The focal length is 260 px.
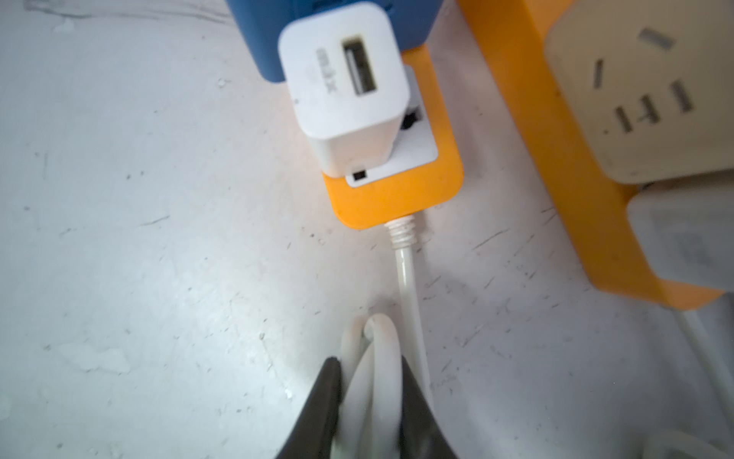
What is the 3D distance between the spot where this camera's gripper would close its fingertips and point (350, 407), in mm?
16

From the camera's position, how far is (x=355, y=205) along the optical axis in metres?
0.10

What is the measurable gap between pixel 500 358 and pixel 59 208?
0.703 ft

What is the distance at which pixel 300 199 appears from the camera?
0.12m

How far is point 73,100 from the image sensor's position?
11.9 centimetres

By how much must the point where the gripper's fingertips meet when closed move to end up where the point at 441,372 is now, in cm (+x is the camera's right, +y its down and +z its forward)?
(3.6, 1.3, 2.5)

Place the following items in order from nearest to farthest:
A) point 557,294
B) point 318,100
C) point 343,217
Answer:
1. point 318,100
2. point 343,217
3. point 557,294

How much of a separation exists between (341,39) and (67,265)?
152 millimetres

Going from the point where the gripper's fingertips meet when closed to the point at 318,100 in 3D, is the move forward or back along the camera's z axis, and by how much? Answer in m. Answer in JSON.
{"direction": "back", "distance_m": 0.029}

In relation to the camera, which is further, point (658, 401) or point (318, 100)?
point (658, 401)

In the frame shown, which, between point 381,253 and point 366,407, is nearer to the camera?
point 366,407

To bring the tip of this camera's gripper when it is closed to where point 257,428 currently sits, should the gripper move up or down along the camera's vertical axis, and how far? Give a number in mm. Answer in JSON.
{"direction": "down", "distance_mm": 36}

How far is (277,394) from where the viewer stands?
0.388 ft

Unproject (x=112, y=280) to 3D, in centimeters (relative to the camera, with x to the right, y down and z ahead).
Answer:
(-11.5, 2.3, 11.8)

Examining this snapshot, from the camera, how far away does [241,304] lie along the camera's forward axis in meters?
0.12

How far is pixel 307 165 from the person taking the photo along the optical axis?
4.73 inches

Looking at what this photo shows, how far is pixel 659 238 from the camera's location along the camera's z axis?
86mm

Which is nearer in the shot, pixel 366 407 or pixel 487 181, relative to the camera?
pixel 366 407

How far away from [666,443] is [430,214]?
0.485 feet

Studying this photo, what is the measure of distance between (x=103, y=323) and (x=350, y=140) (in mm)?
139

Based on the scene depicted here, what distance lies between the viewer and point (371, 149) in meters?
0.08

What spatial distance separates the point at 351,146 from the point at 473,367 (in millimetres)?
109

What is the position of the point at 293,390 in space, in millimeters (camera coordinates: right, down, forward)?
(-32, 71, 118)

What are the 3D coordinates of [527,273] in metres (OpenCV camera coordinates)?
(0.078, 0.021, 0.121)

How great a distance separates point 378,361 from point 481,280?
2.61 inches

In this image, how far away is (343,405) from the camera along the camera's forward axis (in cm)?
8.2

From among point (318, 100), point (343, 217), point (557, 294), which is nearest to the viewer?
point (318, 100)
